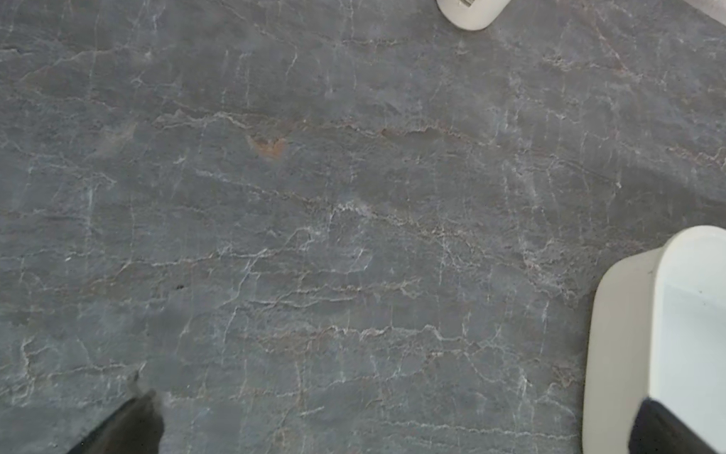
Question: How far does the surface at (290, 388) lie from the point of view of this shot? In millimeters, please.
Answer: roughly 248 millimeters

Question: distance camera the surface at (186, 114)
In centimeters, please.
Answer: roughly 25.4 centimeters

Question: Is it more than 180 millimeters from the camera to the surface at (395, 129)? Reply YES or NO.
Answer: YES

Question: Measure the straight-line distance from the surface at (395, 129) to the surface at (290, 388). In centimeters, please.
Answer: roughly 14.5 centimeters

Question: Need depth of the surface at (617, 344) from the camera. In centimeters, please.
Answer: roughly 26.2 centimeters

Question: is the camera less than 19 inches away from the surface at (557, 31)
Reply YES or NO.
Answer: YES

